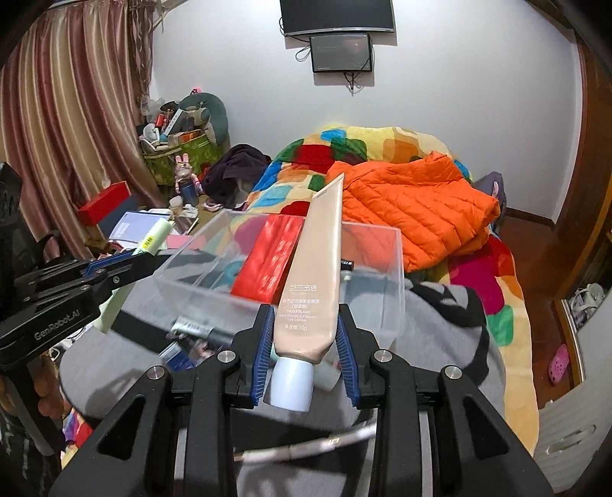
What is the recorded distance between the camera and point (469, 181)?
0.751 metres

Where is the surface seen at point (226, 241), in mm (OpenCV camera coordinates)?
(-116, -19, 358)

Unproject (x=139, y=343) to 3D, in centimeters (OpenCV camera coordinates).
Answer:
(-20.7, 11.4, 23.5)

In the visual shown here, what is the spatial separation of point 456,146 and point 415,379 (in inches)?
73.89

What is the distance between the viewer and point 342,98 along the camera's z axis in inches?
54.41

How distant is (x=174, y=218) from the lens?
906 mm

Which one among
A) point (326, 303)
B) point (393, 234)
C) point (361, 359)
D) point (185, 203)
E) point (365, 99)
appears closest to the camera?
point (361, 359)

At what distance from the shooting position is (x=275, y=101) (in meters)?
1.501

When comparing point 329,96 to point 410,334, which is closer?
point 410,334

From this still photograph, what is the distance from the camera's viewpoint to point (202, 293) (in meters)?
0.212

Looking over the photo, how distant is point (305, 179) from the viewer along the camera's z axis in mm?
763

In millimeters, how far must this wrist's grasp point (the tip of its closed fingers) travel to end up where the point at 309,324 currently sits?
20

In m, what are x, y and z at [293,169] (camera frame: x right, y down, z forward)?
(-0.027, -0.302, 0.809)

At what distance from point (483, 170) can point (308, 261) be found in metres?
1.978

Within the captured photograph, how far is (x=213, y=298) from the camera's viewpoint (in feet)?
0.689

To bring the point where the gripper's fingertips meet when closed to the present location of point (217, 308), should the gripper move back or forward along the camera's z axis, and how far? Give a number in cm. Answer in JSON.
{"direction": "forward", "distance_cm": 9.1}

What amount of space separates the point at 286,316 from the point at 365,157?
0.837m

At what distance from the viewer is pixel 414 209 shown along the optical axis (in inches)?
19.06

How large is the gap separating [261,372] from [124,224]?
1039 millimetres

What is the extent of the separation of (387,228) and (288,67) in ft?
5.464

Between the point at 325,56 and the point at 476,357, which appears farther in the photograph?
the point at 325,56

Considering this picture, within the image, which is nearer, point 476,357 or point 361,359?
point 361,359

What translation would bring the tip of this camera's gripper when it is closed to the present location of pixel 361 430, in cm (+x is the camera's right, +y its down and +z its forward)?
(4.9, 11.1, 2.3)

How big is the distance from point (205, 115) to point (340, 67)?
108.2 centimetres

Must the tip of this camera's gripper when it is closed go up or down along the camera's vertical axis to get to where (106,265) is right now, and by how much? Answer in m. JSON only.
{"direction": "up", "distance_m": 0.028}

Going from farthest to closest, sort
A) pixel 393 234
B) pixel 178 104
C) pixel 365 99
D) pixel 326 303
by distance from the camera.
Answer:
pixel 178 104, pixel 365 99, pixel 393 234, pixel 326 303

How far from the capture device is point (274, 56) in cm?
125.9
